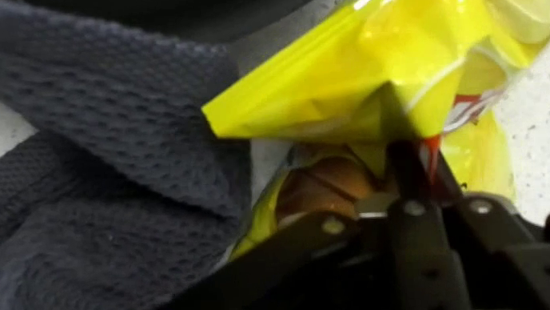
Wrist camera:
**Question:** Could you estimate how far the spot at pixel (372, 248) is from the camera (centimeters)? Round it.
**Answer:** ~12 cm

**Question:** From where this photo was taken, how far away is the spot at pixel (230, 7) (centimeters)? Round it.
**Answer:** ~18 cm

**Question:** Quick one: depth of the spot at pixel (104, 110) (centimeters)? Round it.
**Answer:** ~16 cm

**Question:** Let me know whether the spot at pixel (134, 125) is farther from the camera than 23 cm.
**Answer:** No

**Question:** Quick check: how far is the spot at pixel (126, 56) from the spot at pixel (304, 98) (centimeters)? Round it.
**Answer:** ~5 cm

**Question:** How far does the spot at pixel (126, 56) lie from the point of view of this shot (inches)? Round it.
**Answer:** ~6 in

